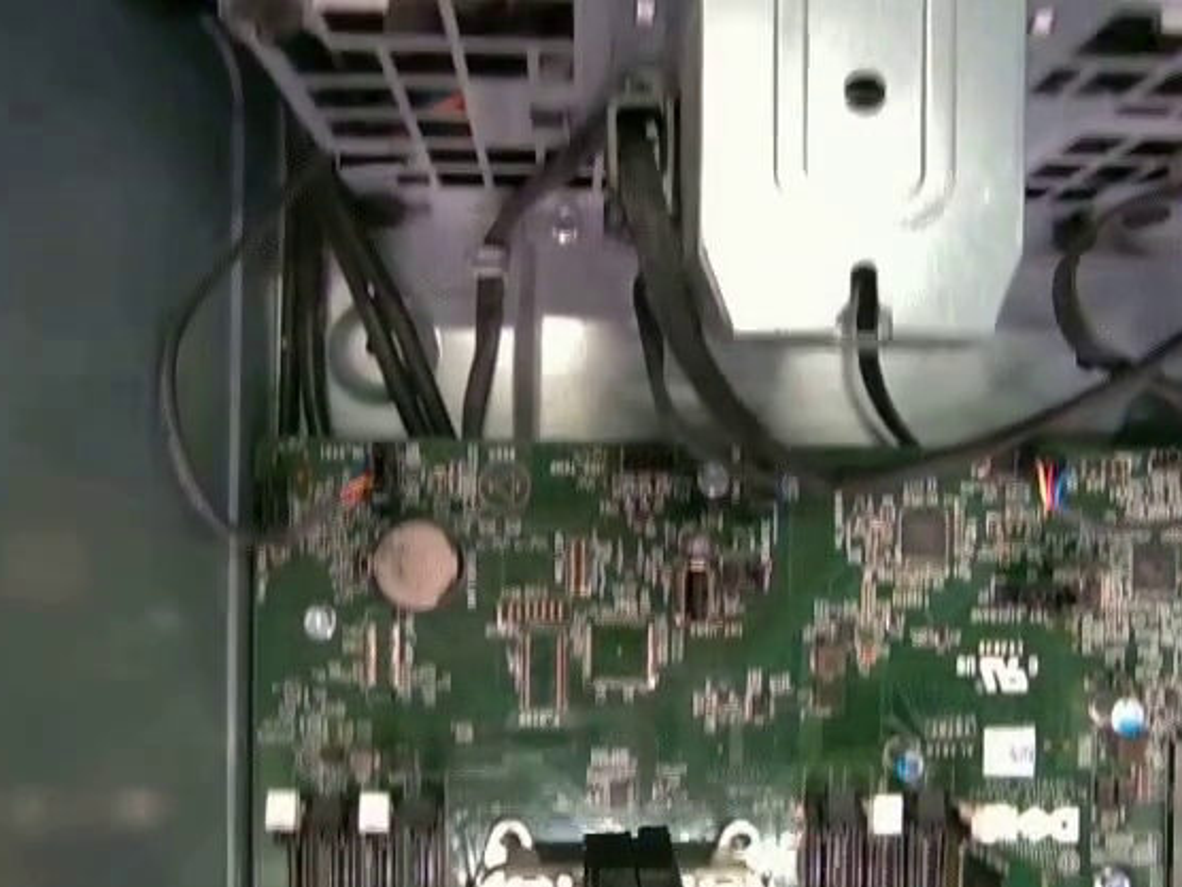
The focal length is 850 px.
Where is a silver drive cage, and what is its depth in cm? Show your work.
Location: (864, 169)
Opposite edges: (703, 166), (1022, 169)
Span in the image = sqrt((1022 - 703)^2 + (169 - 166)^2) = 319 px
True span: about 4.7 cm
Distance = focal length * true span / span in the image = 850 * 4.7 / 319 = 12.5 cm
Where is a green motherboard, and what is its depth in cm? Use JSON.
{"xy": [609, 617], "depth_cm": 20.4}
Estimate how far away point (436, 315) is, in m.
0.220
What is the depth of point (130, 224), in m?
0.149
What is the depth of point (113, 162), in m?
0.143
